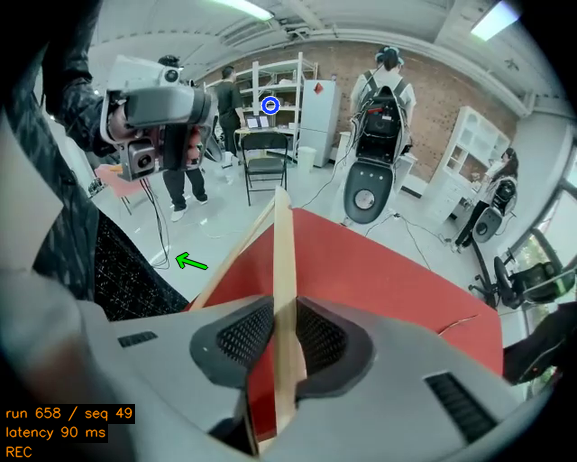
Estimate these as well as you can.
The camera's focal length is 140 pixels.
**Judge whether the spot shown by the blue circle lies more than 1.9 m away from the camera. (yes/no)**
yes

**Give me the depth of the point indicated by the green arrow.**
1.12 m

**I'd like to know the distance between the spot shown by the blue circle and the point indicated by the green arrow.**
3.39 m

